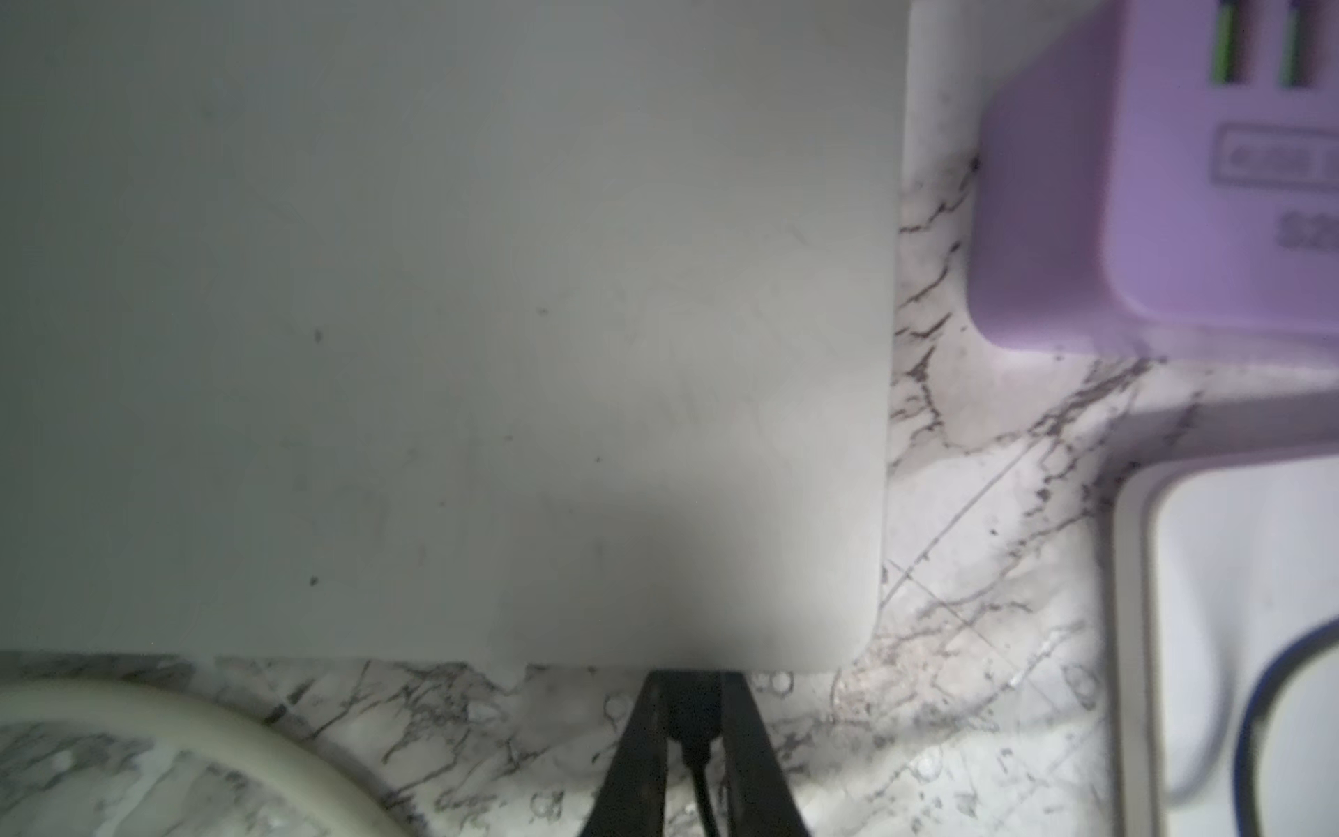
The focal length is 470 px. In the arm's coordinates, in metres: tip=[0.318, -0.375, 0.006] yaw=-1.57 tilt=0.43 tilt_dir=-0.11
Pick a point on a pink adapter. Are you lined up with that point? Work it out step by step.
Pink adapter: pixel (1155, 242)
Going straight down, the gripper lands at: (682, 690)
Error right in the image ≈ 0.059 m
Error up in the image ≈ 0.073 m
Image right, in the arm's axes = (cos(yaw), sin(yaw)) = (cos(-1.57), sin(-1.57)) = (0.001, -1.000)
Image up, in the arm's axes = (-sin(yaw), cos(yaw)) = (1.000, 0.001)
Move = error right * image right + error up * image up = 0.059 * (0.001, -1.000) + 0.073 * (1.000, 0.001) = (0.073, -0.059) m
Target = tip + move = (0.318, -0.375) + (0.073, -0.059) = (0.391, -0.434) m
Length of the move = sqrt(0.073^2 + (-0.059)^2) = 0.094 m
Lined up (within 0.02 m)? 0.094 >= 0.02, so no
